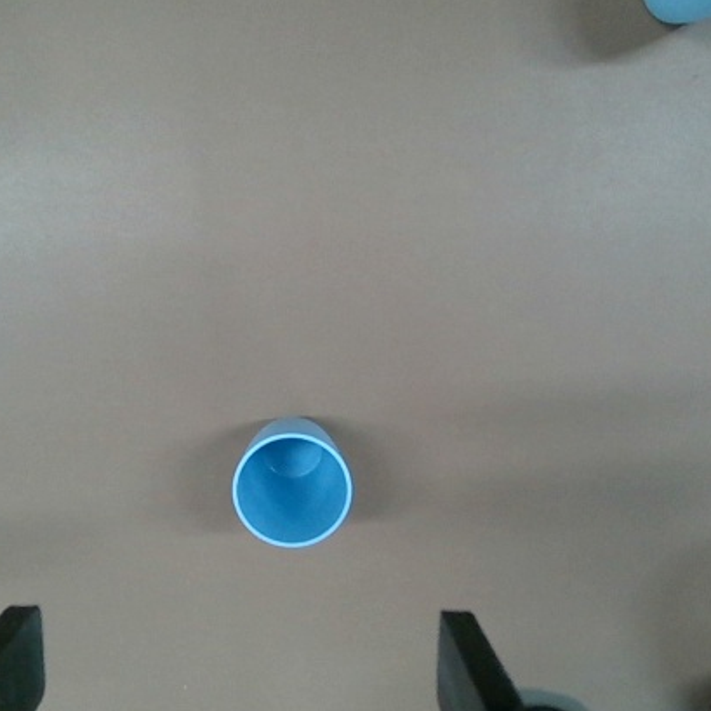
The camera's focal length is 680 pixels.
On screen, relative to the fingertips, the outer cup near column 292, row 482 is higher.
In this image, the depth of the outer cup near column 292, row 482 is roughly 53.9 centimeters.
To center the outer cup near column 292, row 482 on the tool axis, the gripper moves 1.6 centimeters to the right and 6.4 centimeters down.
